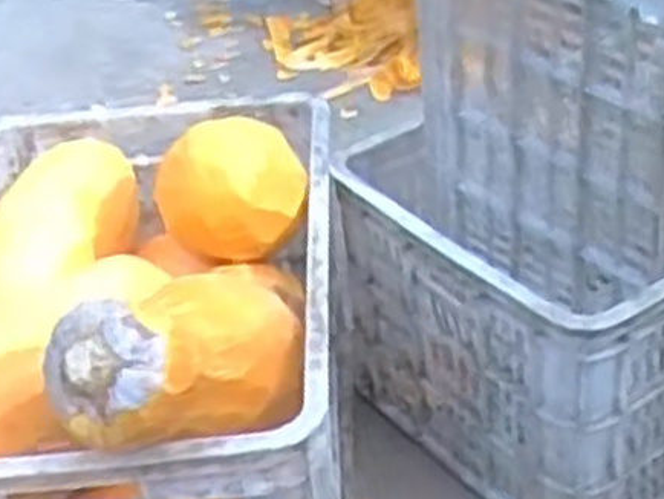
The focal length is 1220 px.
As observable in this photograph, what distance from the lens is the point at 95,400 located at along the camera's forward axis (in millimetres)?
761

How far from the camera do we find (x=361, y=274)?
1.11 metres

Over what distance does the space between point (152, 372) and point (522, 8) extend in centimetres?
40.9

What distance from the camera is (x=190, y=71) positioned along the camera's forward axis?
187.5cm

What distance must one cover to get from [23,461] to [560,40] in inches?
19.32

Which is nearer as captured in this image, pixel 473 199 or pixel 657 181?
pixel 657 181

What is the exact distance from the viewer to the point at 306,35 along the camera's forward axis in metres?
1.89

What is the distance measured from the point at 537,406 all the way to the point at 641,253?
0.15 meters

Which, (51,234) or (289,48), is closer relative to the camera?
(51,234)

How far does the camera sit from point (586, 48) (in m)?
0.90

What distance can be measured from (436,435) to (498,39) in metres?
0.36

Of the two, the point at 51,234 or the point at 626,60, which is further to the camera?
the point at 51,234

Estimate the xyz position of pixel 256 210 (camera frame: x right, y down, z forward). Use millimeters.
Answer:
(-63, -32, 1018)

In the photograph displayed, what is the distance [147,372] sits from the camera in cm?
74.9

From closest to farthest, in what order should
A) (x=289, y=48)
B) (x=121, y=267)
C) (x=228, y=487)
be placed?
(x=228, y=487), (x=121, y=267), (x=289, y=48)

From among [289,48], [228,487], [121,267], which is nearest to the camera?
[228,487]

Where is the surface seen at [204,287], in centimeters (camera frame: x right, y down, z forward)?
(-9.3, 2.8, 90.3)

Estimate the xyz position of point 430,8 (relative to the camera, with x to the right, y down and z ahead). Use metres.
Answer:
(0.084, -0.205, 1.033)

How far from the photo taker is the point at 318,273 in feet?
3.10

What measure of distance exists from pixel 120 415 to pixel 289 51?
118.3 cm

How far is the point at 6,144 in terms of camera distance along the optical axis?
1.21 meters

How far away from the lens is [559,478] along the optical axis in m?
0.96

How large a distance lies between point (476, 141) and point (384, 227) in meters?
0.12
